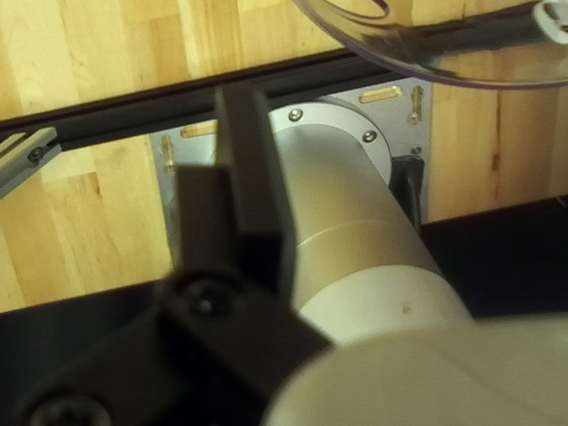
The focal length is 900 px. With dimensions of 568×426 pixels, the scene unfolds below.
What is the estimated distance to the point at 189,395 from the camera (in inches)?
3.93

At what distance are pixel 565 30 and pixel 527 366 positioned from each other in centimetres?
29.2

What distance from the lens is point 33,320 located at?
0.930 meters

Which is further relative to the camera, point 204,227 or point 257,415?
point 204,227

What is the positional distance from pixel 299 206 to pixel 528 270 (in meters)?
0.479

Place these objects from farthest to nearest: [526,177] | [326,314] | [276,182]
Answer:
[526,177], [326,314], [276,182]

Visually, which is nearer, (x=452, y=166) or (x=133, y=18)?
(x=133, y=18)

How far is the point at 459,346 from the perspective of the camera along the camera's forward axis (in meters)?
0.081

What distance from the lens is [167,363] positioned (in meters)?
0.101

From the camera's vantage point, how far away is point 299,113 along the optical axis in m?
0.573

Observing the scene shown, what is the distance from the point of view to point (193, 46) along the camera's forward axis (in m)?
0.548

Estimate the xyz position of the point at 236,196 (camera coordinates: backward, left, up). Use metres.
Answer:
(-0.115, 0.006, 0.002)

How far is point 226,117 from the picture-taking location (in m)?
0.131

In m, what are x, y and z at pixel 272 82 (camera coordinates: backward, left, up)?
(-0.572, 0.008, 0.083)

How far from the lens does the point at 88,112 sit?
552mm

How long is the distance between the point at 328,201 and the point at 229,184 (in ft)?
1.242

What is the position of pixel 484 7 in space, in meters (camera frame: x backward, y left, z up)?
(-0.557, -0.118, 0.124)

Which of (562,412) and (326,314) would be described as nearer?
(562,412)

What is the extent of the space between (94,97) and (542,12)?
291 mm

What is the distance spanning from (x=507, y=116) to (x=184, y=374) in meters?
0.568

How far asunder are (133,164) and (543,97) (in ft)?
0.916

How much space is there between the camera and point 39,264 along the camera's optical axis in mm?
616

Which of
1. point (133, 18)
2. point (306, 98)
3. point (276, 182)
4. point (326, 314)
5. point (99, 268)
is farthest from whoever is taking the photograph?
point (99, 268)
